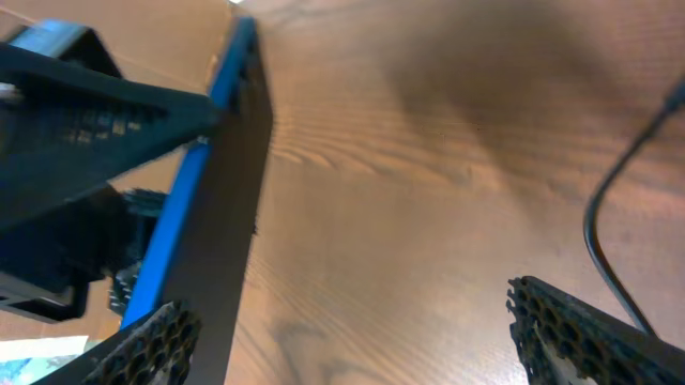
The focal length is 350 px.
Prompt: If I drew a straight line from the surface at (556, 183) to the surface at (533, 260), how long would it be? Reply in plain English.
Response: The estimated distance from the surface at (533, 260) to the surface at (556, 183) is 56 mm.

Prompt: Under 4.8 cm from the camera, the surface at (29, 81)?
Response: No

